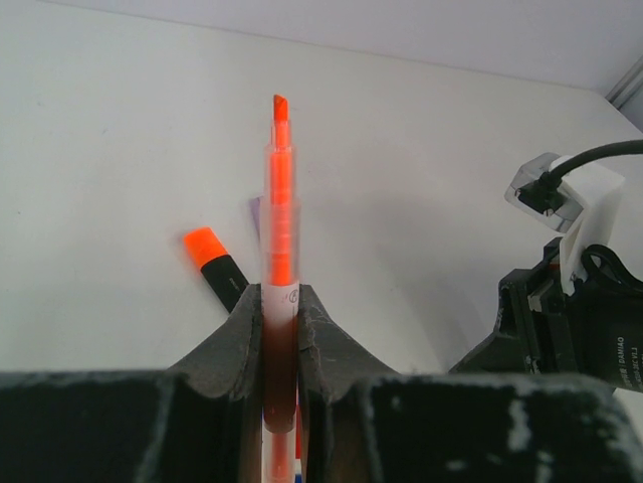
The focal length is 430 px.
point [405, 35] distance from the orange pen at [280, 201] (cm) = 68.1
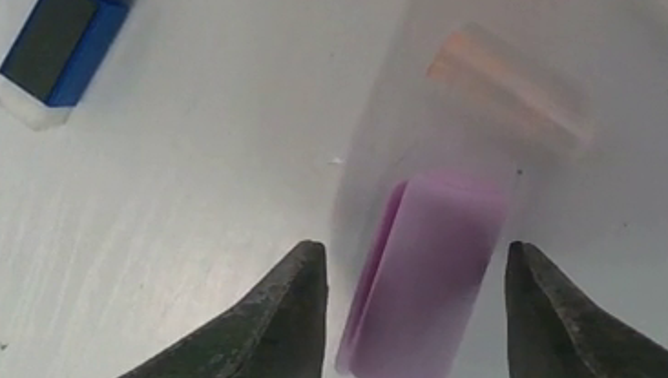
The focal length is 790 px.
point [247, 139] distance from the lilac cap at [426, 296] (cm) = 4.9
